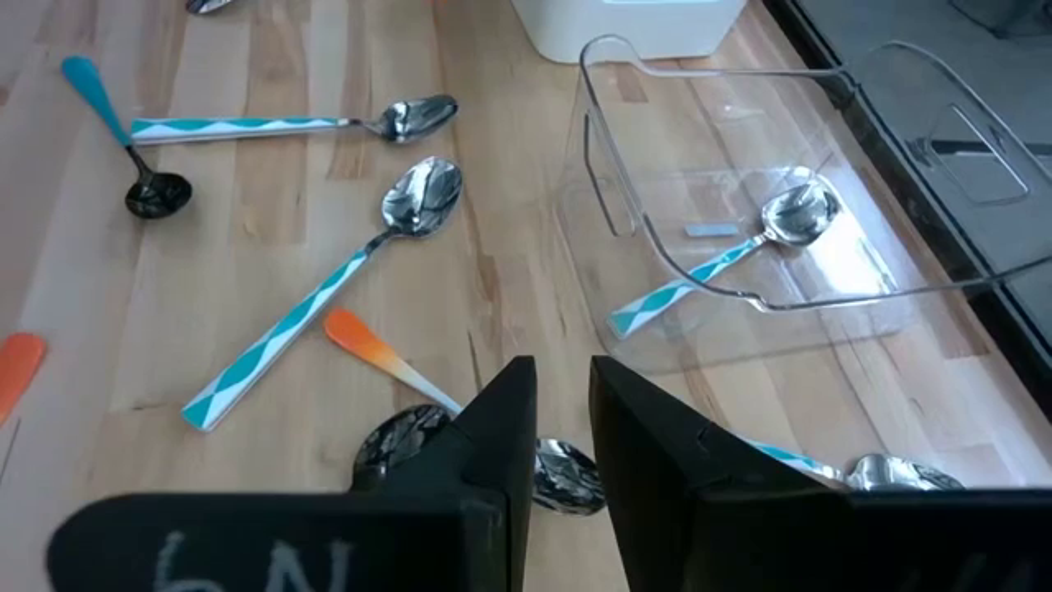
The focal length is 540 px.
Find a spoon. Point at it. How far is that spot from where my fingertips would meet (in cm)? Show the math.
Where the fingertips would meet: at (574, 382), depth ≈ 10.9 cm
Spoon: at (421, 198), depth ≈ 32.0 cm
Ahead = object depth − fingertip depth = 32.0 − 10.9 = 21.1 cm
Right of the fingertips ≈ -7.1 cm
Down from the fingertips ≈ -7.4 cm
Straight-line distance = √(ahead² + right² + down²) = √(21.1² + (-7.1)² + (-7.4)²) = 23.5 cm
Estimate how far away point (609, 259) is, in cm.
34.7
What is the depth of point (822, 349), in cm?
33.8
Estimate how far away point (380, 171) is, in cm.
35.1
